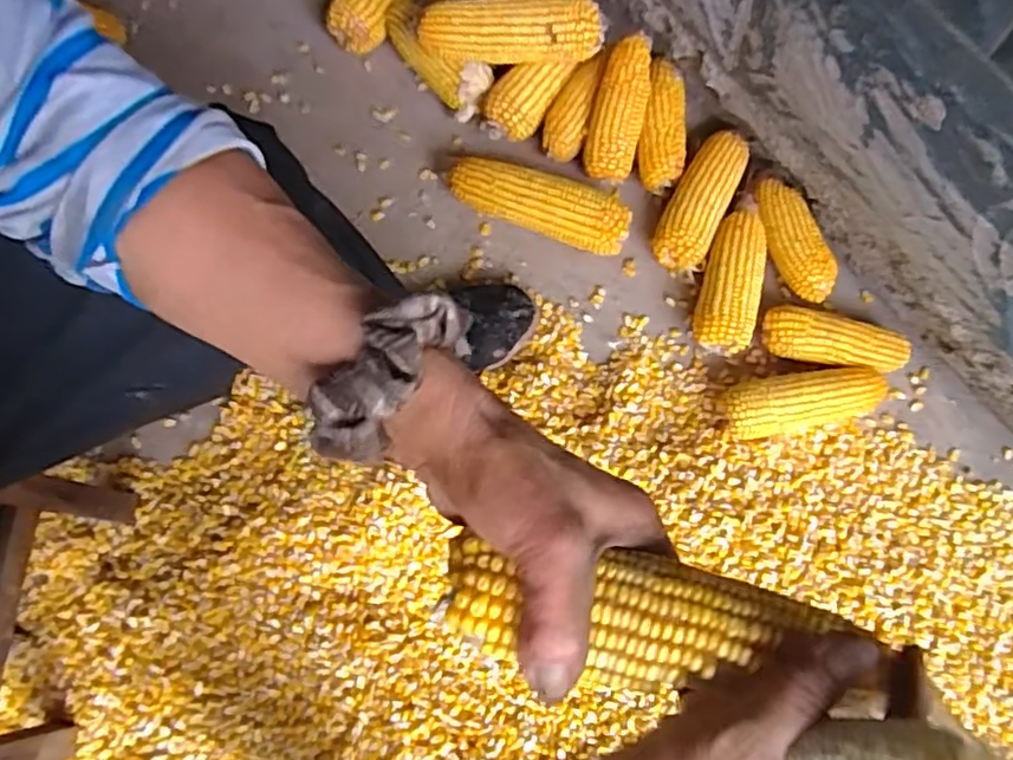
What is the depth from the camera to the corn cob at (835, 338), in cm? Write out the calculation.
Edge pixels: (761, 327), (911, 352)
True size parallel to the image plane ≈ 16.0 cm
Size in the image = √((911 − 761)² + (352 − 327)²) = 152 px
Focal length ≈ 710 px
Depth = focal length × true size / size in the image = 710 × 16.0 / 152 = 74.7 cm
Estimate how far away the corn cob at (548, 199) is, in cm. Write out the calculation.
Edge pixels: (446, 169), (628, 235)
True size parallel to the image plane ≈ 20.8 cm
Size in the image = √((628 − 446)² + (235 − 169)²) = 194 px
Depth = focal length × true size / size in the image = 710 × 20.8 / 194 = 76.1 cm
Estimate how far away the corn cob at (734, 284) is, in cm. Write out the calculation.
Edge pixels: (751, 195), (712, 351)
True size parallel to the image plane ≈ 17.1 cm
Size in the image = √((751 − 712)² + (351 − 195)²) = 161 px
Depth = focal length × true size / size in the image = 710 × 17.1 / 161 = 75.4 cm
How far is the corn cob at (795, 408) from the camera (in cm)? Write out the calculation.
Edge pixels: (725, 416), (889, 388)
True size parallel to the image plane ≈ 17.1 cm
Size in the image = √((889 − 725)² + (416 − 388)²) = 166 px
Depth = focal length × true size / size in the image = 710 × 17.1 / 166 = 73.1 cm
